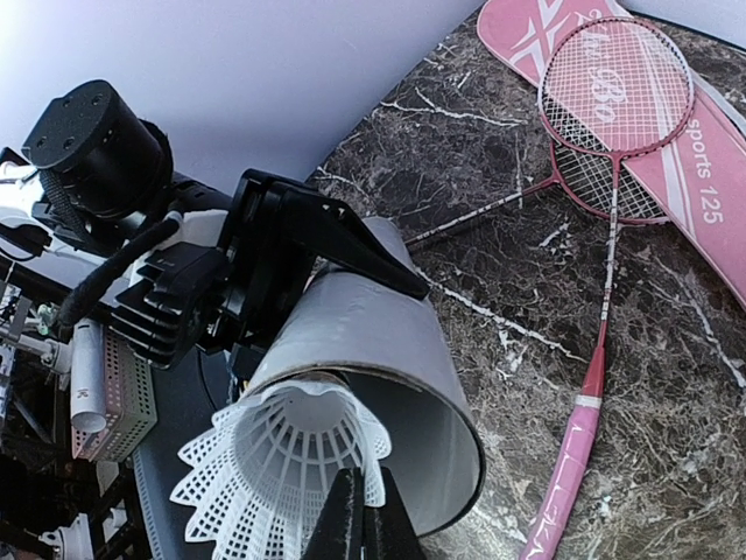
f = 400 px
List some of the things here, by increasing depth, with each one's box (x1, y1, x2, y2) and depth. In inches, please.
pink badminton racket: [407, 142, 668, 250]; 14.6 in
pink badminton racket: [520, 18, 695, 560]; 14.9 in

